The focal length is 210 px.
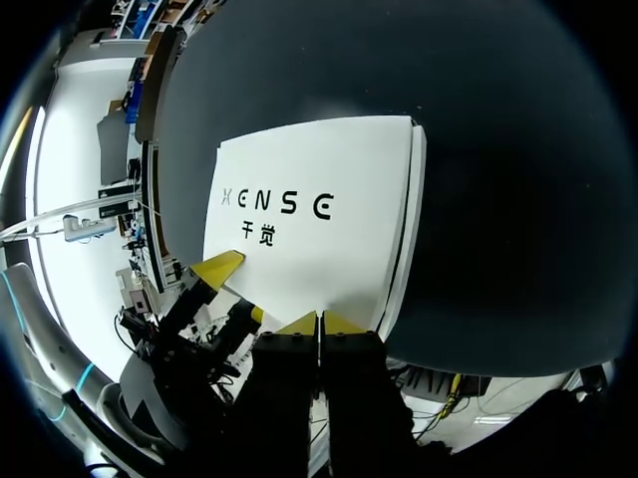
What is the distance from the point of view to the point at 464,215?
11.7 cm

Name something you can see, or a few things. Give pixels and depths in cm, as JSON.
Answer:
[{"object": "box", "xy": [310, 229], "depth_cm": 12.5}]

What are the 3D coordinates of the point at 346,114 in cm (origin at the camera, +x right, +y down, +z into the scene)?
(2.1, -10.3, 15.0)

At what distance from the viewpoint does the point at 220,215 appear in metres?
0.180

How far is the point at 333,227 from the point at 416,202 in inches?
1.87

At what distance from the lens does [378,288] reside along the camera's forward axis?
10.7 centimetres

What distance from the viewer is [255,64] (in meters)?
0.195

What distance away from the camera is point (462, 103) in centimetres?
9.8

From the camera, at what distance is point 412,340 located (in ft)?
0.500

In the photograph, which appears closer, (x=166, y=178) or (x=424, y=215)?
(x=424, y=215)

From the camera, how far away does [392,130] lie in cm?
9.7

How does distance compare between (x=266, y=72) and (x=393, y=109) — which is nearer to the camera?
(x=393, y=109)

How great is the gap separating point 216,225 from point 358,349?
17.2 cm

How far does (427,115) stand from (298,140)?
0.094m

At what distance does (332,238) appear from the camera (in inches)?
4.64

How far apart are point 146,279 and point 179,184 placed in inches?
95.87

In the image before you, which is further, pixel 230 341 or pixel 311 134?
pixel 230 341

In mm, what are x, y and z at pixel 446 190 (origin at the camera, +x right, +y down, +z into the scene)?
(84, -33, 121)
